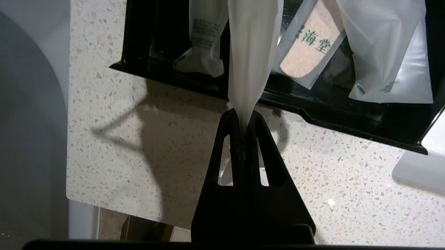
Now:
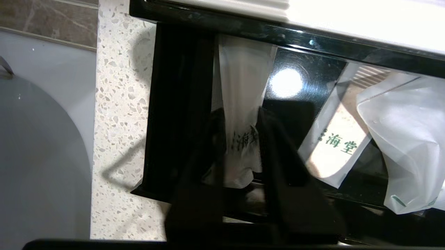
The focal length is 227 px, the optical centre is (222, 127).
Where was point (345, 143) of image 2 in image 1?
[320, 41]
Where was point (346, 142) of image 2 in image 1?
[320, 40]
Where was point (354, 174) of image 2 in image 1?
[325, 77]
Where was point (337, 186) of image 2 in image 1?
[309, 88]
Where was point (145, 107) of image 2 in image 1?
[125, 3]
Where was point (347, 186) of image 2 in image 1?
[318, 88]
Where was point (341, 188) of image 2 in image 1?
[312, 90]
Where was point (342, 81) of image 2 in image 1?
out of view
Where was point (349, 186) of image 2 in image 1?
[320, 89]
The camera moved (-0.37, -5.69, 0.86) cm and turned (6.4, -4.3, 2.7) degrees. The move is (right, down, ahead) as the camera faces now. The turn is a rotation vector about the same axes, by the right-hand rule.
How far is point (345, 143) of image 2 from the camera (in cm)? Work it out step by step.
Same point in image 1: (320, 41)
Lens distortion: small
With the camera's turn undone = (320, 41) rotated by (-6.4, 4.3, -2.7) degrees = (333, 62)
Parallax in y = 62 − 143 = -81 px
Pixels from centre = 62 − 127 = -65 px
Depth = (focal length × move down − pixels from centre × move ahead) / parallax = (227 × (-5.69) − (-65) × 0.86) / (-81) = (-1291.63 − (-55.9)) / (-81) = -1235.73 / (-81) = 15.3 cm
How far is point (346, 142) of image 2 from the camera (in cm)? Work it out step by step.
Same point in image 1: (320, 40)
Lens distortion: small
With the camera's turn undone = (320, 40) rotated by (-6.4, 4.3, -2.7) degrees = (333, 61)
Parallax in y = 61 − 142 = -81 px
Pixels from centre = 61 − 127 = -66 px
Depth = (focal length × move down − pixels from centre × move ahead) / parallax = (227 × (-5.69) − (-66) × 0.86) / (-81) = (-1291.63 − (-56.76)) / (-81) = -1234.87 / (-81) = 15.2 cm
